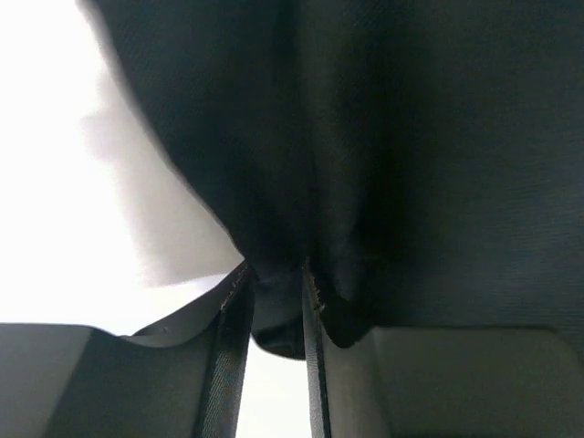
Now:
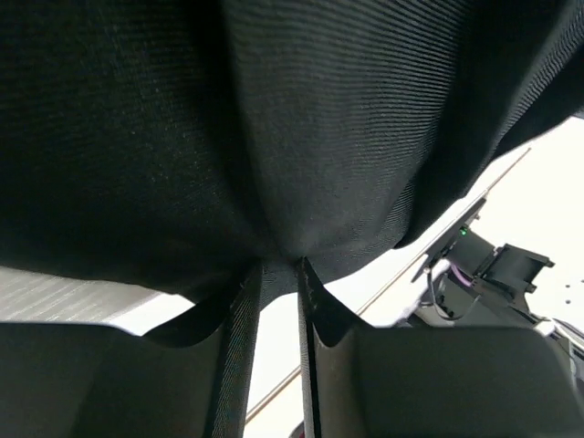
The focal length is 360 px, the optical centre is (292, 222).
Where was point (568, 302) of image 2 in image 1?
out of view
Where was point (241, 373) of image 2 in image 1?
on the gripper
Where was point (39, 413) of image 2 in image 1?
on the gripper
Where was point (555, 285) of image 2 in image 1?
out of view
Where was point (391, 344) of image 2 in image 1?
on the gripper
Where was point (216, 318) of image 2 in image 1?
on the gripper
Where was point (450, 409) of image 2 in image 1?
on the gripper
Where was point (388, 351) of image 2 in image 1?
on the gripper
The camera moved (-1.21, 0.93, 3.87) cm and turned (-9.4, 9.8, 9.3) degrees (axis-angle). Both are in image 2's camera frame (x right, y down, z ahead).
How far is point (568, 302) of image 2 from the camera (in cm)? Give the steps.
In image 1: out of view, so can't triangulate
Depth by eye ≈ 45.8 cm
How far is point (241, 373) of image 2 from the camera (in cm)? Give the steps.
In image 1: it moves with the camera, so can't triangulate
Depth by eye ≈ 10.4 cm
